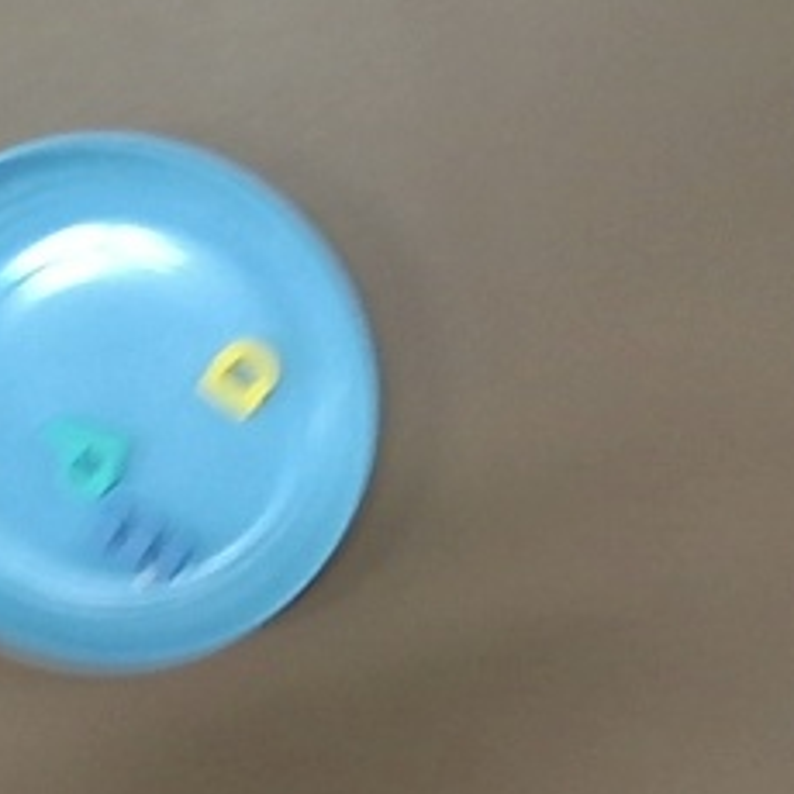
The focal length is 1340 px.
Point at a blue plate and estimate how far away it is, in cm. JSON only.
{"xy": [108, 398], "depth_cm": 51.1}
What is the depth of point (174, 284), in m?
0.504
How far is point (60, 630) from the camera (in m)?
0.518
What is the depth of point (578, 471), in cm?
53.6
